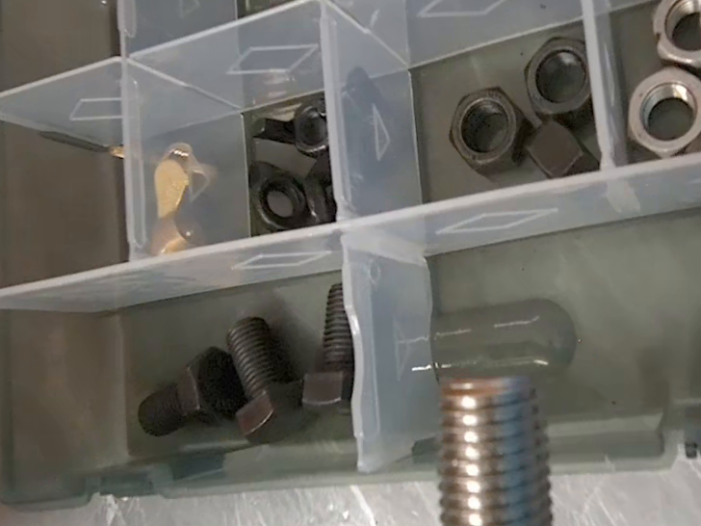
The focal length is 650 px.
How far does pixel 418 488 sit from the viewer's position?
0.739 ft

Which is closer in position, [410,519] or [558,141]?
[558,141]

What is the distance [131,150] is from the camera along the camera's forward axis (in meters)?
0.223

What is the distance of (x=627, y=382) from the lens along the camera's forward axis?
189 millimetres

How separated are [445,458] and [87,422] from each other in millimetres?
229

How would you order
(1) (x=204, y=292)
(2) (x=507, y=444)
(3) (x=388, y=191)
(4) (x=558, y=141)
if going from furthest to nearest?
(1) (x=204, y=292)
(3) (x=388, y=191)
(4) (x=558, y=141)
(2) (x=507, y=444)

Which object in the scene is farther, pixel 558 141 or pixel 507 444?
pixel 558 141

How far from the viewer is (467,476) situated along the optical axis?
8.1 centimetres

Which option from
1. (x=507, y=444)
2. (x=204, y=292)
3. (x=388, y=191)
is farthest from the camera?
(x=204, y=292)

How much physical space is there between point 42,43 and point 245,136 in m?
0.088

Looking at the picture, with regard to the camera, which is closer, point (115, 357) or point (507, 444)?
point (507, 444)

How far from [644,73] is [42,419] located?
0.241 metres

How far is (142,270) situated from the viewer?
215 millimetres

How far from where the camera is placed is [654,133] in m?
0.190

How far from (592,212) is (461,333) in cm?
6.3

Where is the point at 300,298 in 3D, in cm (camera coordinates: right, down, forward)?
(-1.6, 1.3, 25.7)

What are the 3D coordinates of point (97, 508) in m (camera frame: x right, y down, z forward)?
(-0.099, 0.096, 0.302)

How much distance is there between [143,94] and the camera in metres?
0.232

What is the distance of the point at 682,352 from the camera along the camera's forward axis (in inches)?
7.11

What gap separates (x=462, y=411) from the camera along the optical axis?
0.082 meters

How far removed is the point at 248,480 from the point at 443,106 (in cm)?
13.1

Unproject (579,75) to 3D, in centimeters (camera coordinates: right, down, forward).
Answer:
(7.5, -5.8, 20.3)

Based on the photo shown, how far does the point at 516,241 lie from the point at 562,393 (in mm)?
50
